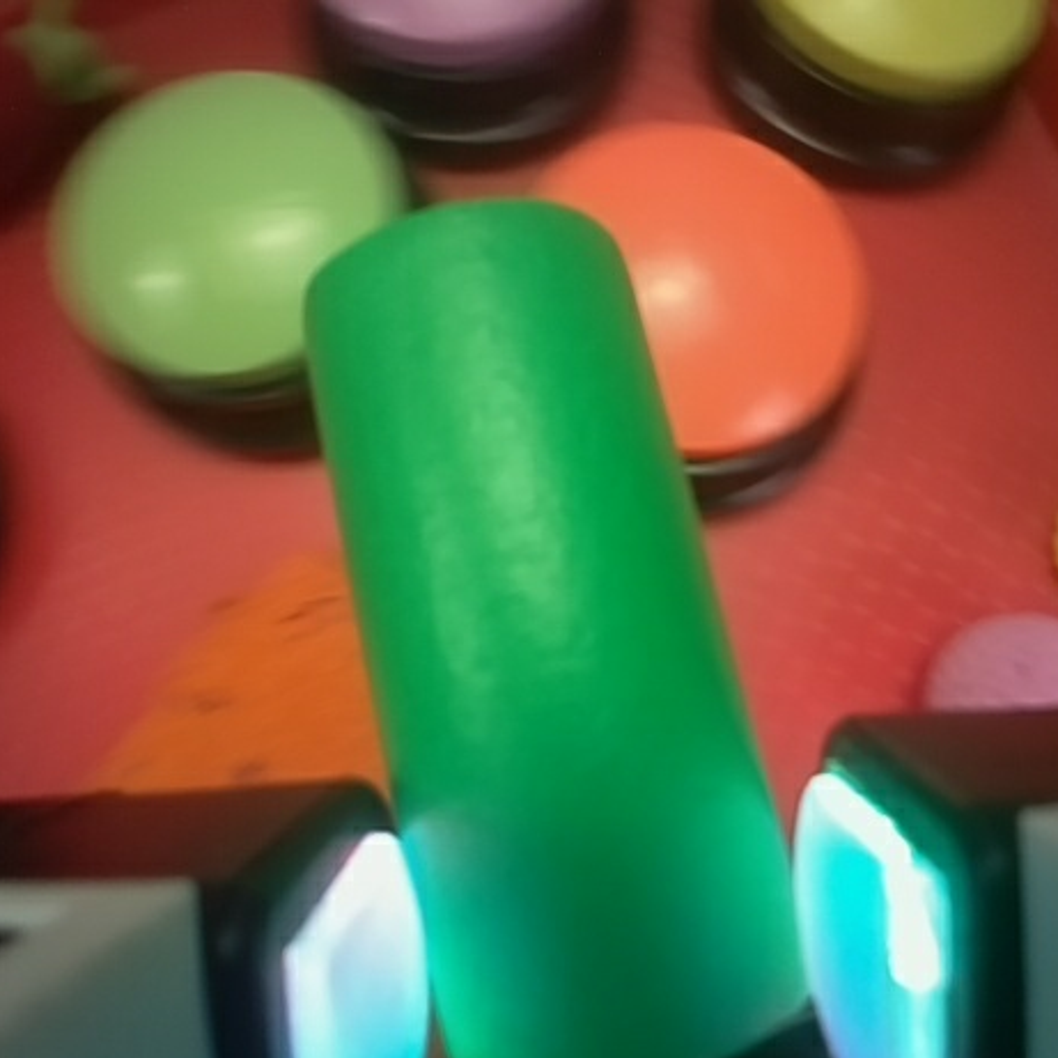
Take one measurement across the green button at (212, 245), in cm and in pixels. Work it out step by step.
Actual size ≈ 7.5 cm
Edges: (149, 392), (286, 73)
Apparent size = √((286 − 149)² + (392 − 73)²) = 347 px
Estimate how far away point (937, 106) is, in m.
0.175
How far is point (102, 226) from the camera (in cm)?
14.8
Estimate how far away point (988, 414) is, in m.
0.193
